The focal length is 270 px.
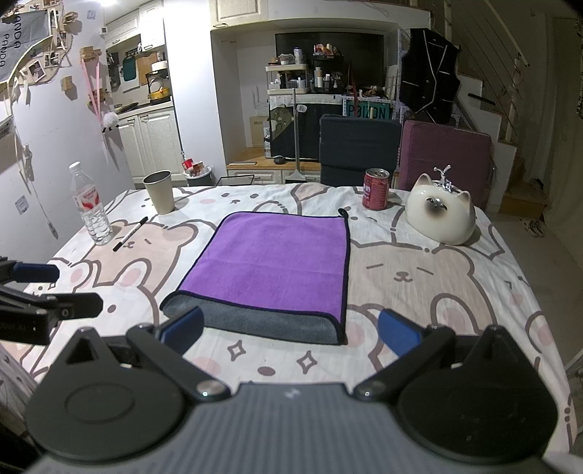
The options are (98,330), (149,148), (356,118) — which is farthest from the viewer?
(149,148)

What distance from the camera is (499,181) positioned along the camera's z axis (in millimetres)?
1859

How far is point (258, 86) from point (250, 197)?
2127mm

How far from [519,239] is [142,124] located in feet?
11.88

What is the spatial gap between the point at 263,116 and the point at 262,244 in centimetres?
233.0

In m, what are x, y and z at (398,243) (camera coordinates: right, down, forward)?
(0.221, -0.010, 0.539)

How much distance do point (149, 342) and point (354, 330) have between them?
13.73 inches

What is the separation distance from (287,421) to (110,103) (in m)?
1.47

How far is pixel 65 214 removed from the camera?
831mm

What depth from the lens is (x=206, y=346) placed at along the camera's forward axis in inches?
14.37

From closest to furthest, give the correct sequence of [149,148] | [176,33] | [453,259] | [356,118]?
[453,259]
[356,118]
[176,33]
[149,148]

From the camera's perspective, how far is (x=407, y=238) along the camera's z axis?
0.55 meters

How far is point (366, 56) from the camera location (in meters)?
1.85

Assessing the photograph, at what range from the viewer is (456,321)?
1.213 feet

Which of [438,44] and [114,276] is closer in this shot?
[114,276]

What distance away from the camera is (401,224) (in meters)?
0.59

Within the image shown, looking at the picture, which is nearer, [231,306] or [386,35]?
[231,306]

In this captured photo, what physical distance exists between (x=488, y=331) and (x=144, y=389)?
4.14 inches

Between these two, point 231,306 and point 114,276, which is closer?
point 231,306

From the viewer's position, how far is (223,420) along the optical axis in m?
0.04

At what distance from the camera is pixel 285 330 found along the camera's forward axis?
1.232ft

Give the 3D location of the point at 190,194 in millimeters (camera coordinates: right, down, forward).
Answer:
(-307, -162, 766)

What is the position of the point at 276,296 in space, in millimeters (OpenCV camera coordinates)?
(-27, 79, 440)
